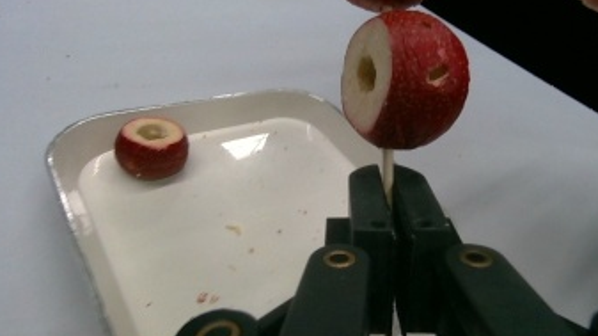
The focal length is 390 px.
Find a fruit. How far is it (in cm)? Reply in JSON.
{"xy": [407, 73], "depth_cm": 6.9}
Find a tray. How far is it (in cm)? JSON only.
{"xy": [197, 240], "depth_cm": 16.4}
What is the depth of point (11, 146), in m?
0.177
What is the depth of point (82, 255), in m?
0.128
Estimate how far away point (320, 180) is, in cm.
21.3
